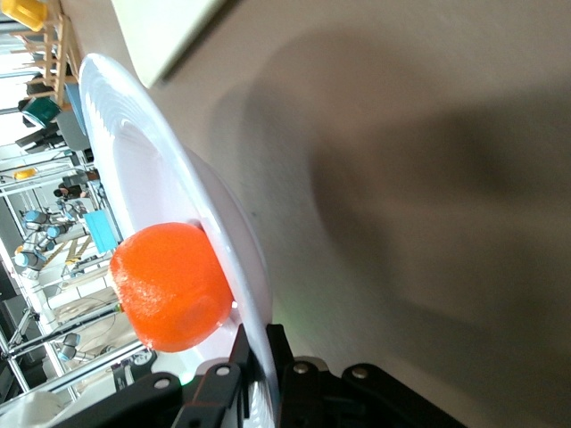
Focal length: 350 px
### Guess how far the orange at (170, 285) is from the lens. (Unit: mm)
The camera is 166 mm from the orange at (170, 285).

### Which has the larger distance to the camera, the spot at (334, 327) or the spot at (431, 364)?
I think the spot at (334, 327).

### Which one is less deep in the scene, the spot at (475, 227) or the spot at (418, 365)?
The spot at (475, 227) is closer.

